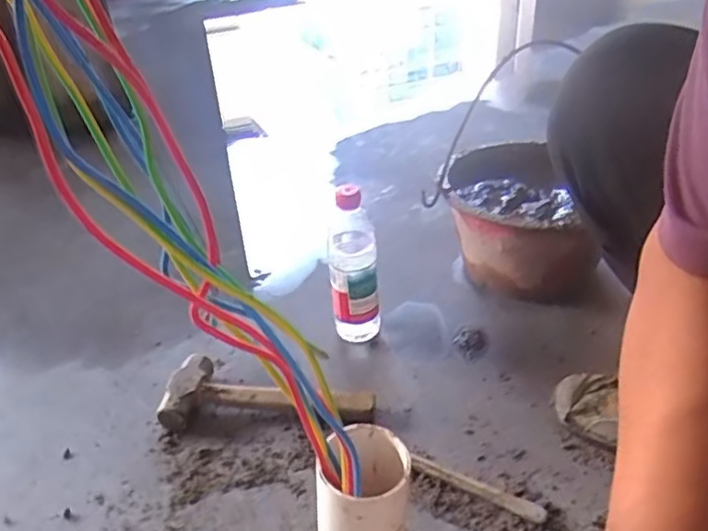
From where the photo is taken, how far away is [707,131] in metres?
0.31

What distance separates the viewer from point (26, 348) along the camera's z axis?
3.010ft

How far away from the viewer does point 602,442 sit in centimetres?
69.2

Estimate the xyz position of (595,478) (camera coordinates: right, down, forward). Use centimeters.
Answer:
(25.9, 22.8, 66.7)

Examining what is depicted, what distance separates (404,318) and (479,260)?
0.14 metres

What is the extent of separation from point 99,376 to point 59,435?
4.08 inches

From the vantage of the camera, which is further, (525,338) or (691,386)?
(525,338)

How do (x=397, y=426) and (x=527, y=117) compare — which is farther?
(x=527, y=117)

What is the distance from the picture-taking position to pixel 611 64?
0.45 metres

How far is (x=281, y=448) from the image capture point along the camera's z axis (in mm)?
713

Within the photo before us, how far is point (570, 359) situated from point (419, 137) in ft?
2.45

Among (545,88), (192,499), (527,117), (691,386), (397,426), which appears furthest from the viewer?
(545,88)

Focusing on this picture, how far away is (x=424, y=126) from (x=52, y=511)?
110.0 centimetres

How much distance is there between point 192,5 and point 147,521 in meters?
2.50

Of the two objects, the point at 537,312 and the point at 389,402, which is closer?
the point at 389,402

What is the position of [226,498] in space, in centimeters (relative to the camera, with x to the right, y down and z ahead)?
(-13.6, 24.8, 66.4)

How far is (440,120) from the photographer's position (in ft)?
4.80

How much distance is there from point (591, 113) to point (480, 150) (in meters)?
0.51

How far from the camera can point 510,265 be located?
0.88 meters

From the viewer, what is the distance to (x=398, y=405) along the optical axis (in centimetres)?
76.4

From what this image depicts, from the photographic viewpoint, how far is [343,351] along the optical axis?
33.69 inches

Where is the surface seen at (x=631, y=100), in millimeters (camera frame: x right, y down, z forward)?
(207, -124, 466)

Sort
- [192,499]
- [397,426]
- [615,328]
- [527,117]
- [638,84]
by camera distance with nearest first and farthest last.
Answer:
[638,84] < [192,499] < [397,426] < [615,328] < [527,117]
